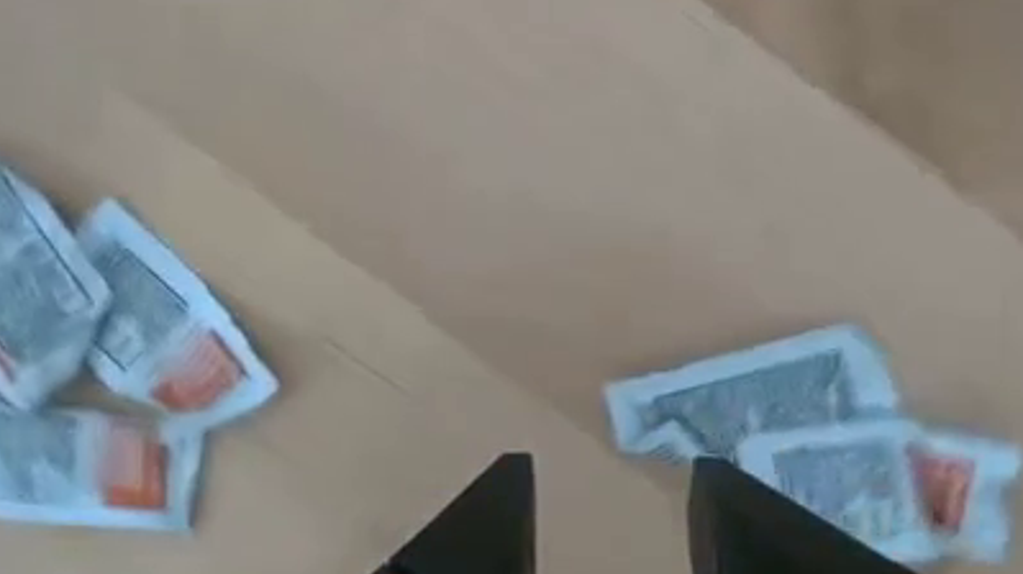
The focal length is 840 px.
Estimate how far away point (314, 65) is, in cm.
19.2
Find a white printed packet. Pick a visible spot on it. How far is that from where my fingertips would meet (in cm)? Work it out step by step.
Where the fingertips would meet: pixel (631, 509), depth ≈ 10.9 cm
White printed packet: pixel (175, 360), depth ≈ 19.5 cm
Forward = object depth − fingertip depth = 19.5 − 10.9 = 8.6 cm
Right of the fingertips ≈ -9.8 cm
Down from the fingertips ≈ -2.0 cm
Distance = √(forward² + right² + down²) = √(8.6² + (-9.8)² + (-2.0)²) = 13.2 cm
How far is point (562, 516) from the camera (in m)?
0.19
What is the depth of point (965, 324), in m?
0.17
